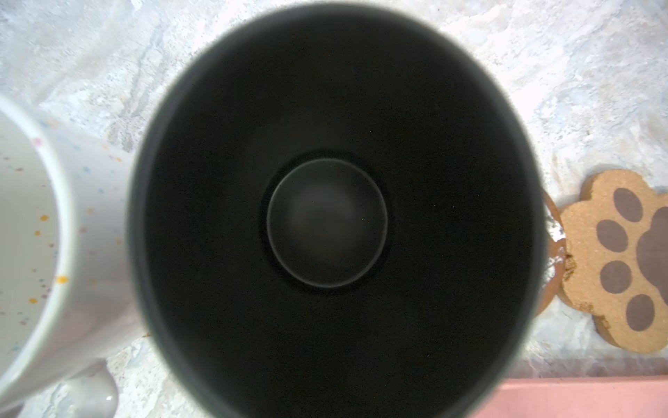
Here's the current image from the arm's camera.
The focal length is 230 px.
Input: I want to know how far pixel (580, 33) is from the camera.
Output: It's about 18.7 cm away.
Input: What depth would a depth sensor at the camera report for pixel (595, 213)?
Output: Roughly 16.6 cm.
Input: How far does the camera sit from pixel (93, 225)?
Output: I'd say 6.3 cm.
